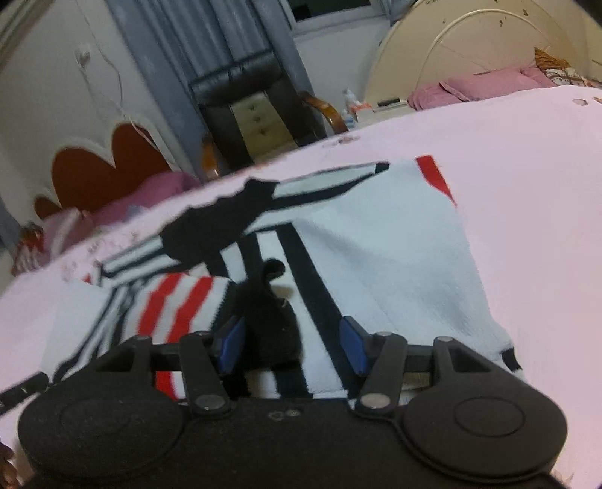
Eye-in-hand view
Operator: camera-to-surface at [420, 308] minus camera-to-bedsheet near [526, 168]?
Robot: -47 millimetres
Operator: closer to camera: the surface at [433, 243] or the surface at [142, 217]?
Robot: the surface at [433, 243]
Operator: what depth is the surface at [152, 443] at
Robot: 41 millimetres
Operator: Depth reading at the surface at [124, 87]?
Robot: 1133 millimetres
